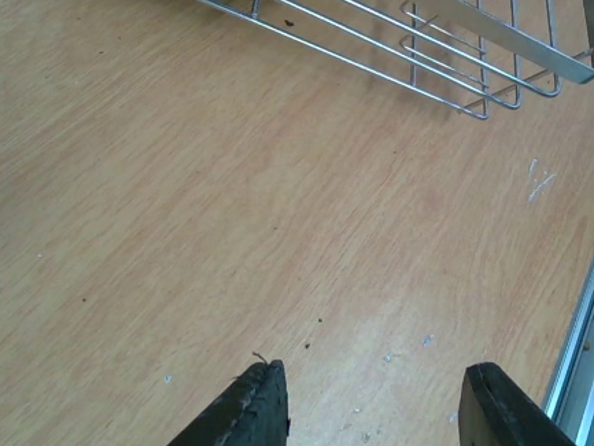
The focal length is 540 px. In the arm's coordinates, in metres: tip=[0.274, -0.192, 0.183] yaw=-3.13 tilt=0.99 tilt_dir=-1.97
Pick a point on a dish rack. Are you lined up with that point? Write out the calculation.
Dish rack: pixel (471, 7)
Spot straight below the gripper: (165, 417)
Error right in the picture ≈ 0.083 m
Error up in the picture ≈ 0.177 m
Picture right, in the arm's axes = (cos(yaw), sin(yaw)) = (cos(-3.13), sin(-3.13)) = (-1.000, -0.012)
Picture up, in the arm's axes = (-sin(yaw), cos(yaw)) = (0.012, -1.000)
Move = error right × picture right + error up × picture up = 0.083 × (-1.000, -0.012) + 0.177 × (0.012, -1.000) = (-0.081, -0.178) m
Target = tip + move = (0.274, -0.192) + (-0.081, -0.178) = (0.193, -0.370) m
Length of the move = √((-0.081)² + (-0.178)²) = 0.196 m
Lined up (within 0.02 m)? 0.196 ≥ 0.02, so no
